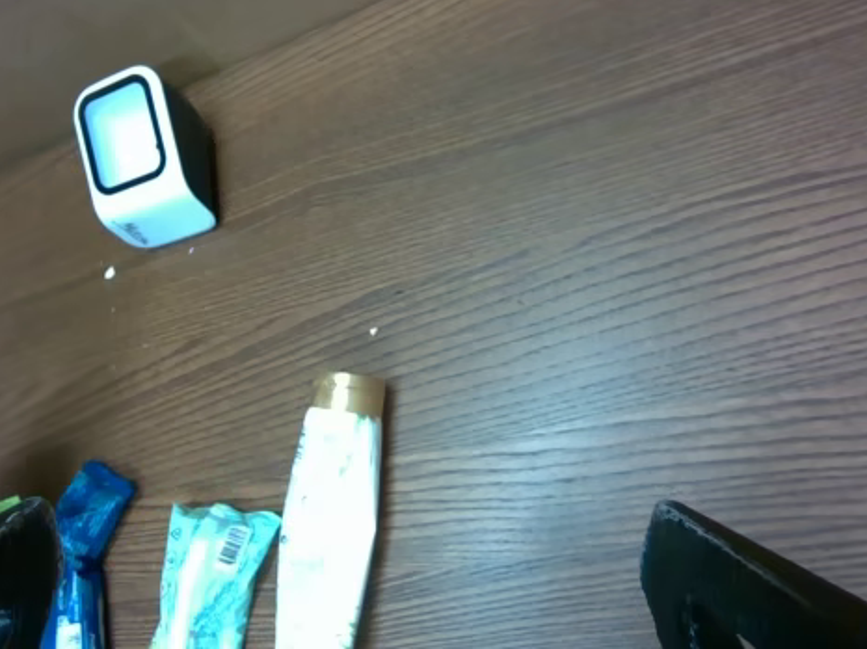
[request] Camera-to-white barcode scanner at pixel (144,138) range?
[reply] About 18.7 inches.
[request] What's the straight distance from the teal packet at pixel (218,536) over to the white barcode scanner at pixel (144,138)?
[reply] About 12.0 inches.
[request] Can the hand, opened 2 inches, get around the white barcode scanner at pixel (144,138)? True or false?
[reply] False.
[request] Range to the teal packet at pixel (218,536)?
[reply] About 16.0 inches.
